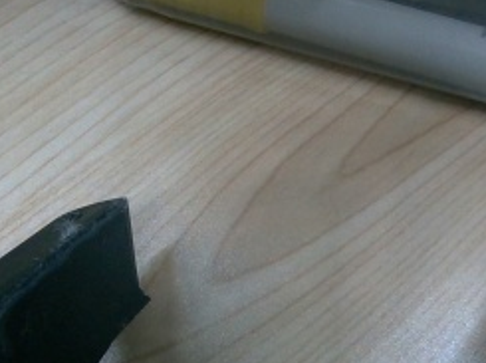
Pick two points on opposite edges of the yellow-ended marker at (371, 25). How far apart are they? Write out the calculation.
Physical size: about 1.4 cm
Edge pixels: (362, 58), (378, 1)
Size in pixels = sqrt((378 - 362)^2 + (58 - 1)^2) = 59 px
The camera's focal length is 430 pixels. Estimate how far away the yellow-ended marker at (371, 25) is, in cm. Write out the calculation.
Distance from the camera = focal length * physical size / size in pixels = 430 * 1.4 / 59 = 10.2 cm
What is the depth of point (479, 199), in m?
0.110
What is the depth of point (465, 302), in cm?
9.9
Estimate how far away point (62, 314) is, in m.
0.064
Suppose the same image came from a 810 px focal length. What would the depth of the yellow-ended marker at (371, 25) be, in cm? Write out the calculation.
Distance from the camera = focal length * physical size / size in pixels = 810 * 1.4 / 59 = 19.2 cm
